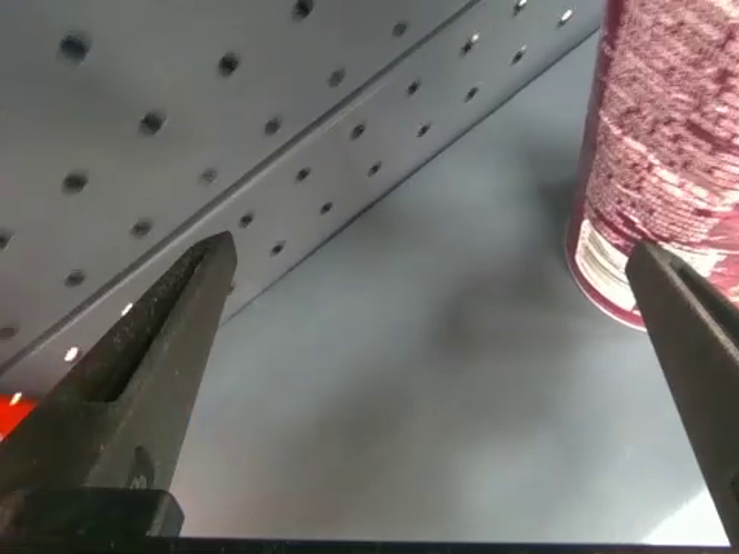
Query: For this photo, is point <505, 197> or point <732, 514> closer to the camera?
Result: point <732, 514>
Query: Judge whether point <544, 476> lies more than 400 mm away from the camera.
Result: No
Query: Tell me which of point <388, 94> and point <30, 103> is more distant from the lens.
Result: point <388, 94>
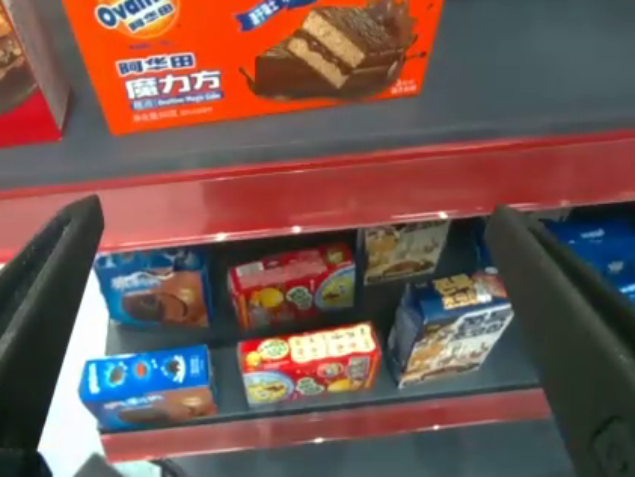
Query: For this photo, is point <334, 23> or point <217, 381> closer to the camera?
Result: point <334, 23>
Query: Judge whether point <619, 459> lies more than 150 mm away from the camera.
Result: No
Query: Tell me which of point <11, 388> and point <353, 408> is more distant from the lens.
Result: point <353, 408>
